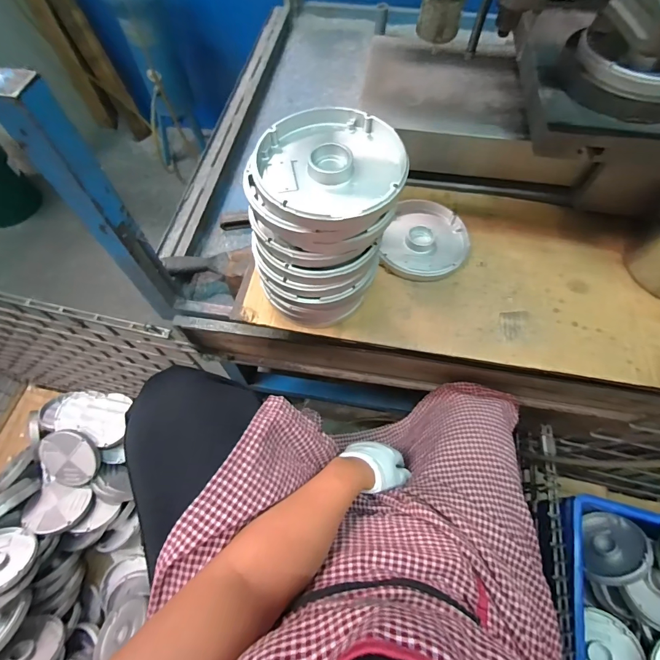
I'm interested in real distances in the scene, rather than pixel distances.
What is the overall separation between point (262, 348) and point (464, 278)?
0.385m

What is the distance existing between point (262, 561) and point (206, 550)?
2.80 inches

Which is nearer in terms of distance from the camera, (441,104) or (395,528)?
(395,528)

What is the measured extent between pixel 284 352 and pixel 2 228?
5.694ft

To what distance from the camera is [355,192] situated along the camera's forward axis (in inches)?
13.53

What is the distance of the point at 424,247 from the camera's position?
555mm

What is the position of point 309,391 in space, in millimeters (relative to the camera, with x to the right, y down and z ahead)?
(-66, 197, 1190)

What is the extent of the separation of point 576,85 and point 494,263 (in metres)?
0.229

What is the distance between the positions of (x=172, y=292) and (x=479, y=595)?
0.588 m

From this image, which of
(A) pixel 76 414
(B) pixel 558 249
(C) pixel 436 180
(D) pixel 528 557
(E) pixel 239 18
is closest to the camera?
(D) pixel 528 557

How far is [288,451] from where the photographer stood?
47.2 centimetres

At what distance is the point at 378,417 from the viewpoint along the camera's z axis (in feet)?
3.752

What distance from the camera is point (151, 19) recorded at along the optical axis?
129.7 centimetres

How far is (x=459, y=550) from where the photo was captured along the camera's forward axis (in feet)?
1.394

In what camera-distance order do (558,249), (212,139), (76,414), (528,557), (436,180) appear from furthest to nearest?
(76,414), (212,139), (436,180), (558,249), (528,557)

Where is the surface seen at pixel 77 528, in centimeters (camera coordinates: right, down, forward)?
(-59.0, 46.2, 87.0)

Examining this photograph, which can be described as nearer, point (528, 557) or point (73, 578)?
point (528, 557)

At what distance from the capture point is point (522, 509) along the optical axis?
0.504 metres

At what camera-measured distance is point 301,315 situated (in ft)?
1.565

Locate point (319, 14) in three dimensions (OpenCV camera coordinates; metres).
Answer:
(-0.033, -0.955, 1.130)

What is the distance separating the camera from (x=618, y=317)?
1.694 feet

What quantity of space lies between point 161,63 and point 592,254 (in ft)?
5.296
